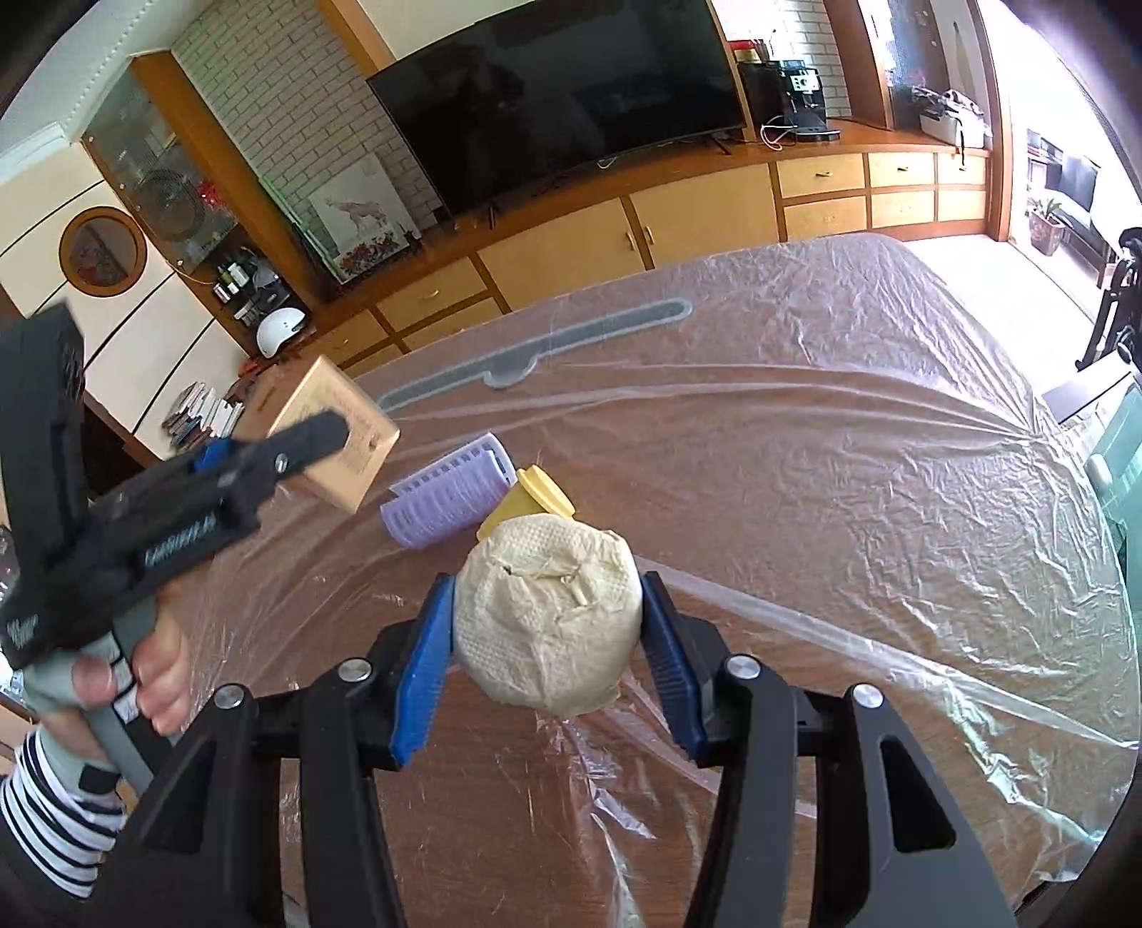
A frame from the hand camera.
Towing the crumpled paper wad and the purple roller away from the lens together, is the crumpled paper wad the trailing one?
yes
Suppose a person claims the crumpled paper wad is closer to the lens than the yellow cup. Is that person right or wrong?
right
If the robot must leave behind whichever item appears nearer the top of the photo, which of the long grey inlay or the crumpled paper wad does it take?
the crumpled paper wad
If the camera focused exactly on the long grey inlay, would the yellow cup be blurred because it lies behind the focus or in front of the focus?
in front of the focus
